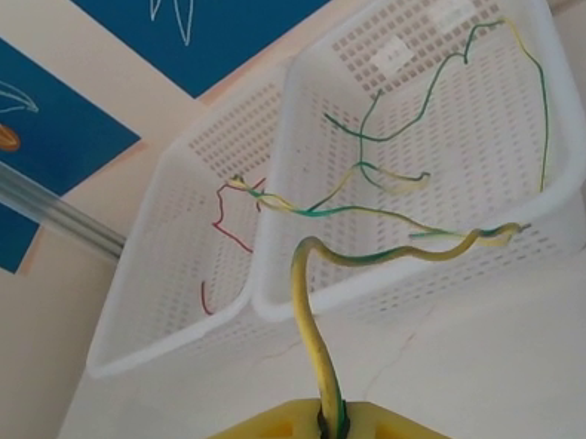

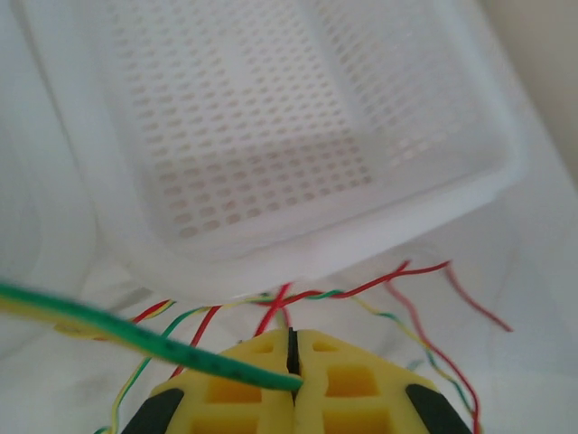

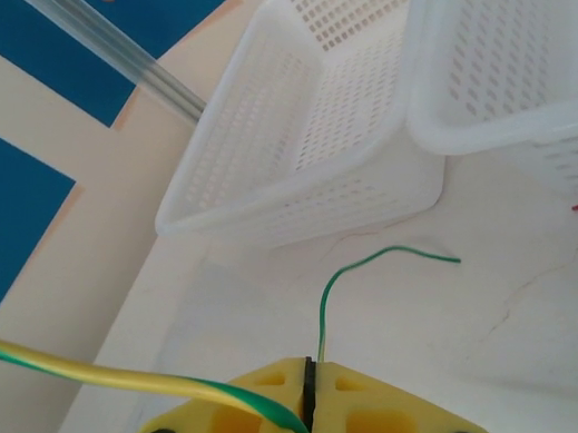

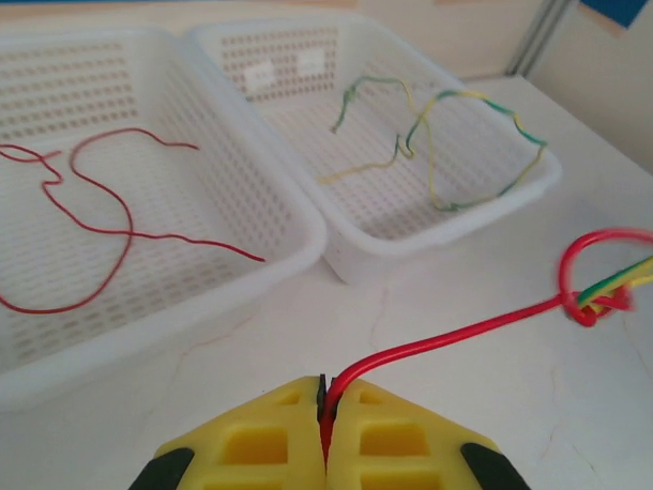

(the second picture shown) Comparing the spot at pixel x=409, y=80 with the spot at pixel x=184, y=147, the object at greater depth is the spot at pixel x=409, y=80.
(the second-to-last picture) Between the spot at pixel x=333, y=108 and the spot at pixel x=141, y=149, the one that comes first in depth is the spot at pixel x=333, y=108.
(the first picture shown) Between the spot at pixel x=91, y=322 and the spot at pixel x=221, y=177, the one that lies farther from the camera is the spot at pixel x=91, y=322.
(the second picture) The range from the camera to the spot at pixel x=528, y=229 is 39.5 centimeters.
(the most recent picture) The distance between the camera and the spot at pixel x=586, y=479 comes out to 32.4 centimeters.
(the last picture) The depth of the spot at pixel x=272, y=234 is 34.9 centimeters.
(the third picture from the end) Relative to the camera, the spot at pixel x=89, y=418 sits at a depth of 17.6 centimeters.
